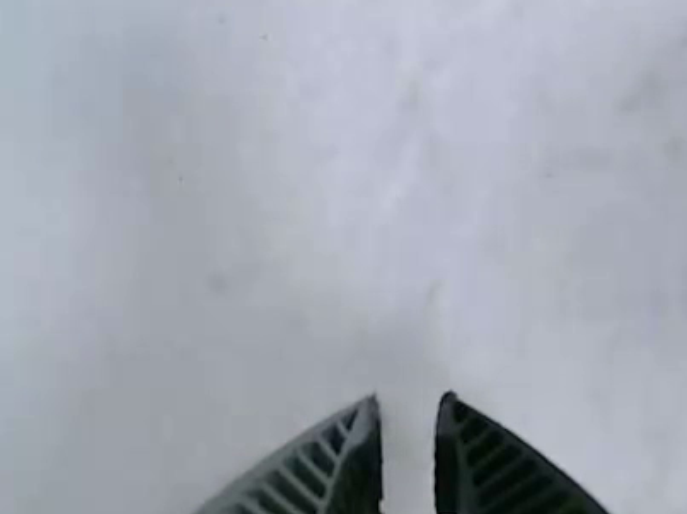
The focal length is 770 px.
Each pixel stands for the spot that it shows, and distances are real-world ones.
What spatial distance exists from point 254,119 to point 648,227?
9.4 centimetres

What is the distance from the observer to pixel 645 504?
0.142m

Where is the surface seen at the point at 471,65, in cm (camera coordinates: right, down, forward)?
(2.9, -4.3, 17.3)

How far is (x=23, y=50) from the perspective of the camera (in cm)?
21.5

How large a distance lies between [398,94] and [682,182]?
66 mm

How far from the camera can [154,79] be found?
0.200m

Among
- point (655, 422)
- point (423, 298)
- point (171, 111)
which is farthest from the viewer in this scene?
point (171, 111)

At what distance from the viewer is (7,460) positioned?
18.9 centimetres

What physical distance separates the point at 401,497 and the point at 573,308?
0.173ft

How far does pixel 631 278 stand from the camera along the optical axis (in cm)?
15.2

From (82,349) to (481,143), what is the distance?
105 mm

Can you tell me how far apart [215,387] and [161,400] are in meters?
0.014

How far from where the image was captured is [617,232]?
15.5cm

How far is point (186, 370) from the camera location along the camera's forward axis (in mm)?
179

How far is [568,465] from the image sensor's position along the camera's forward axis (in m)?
0.149

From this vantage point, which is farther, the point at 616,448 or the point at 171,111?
the point at 171,111

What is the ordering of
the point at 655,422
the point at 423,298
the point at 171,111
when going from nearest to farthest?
the point at 655,422, the point at 423,298, the point at 171,111

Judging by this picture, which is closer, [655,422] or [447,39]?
[655,422]

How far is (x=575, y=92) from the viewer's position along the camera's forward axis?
0.164 m

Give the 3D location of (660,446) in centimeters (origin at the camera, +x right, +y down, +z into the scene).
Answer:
(6.1, 3.7, 14.3)

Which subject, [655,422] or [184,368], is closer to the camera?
[655,422]

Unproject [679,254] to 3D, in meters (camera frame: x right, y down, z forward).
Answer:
(0.067, -0.001, 0.150)
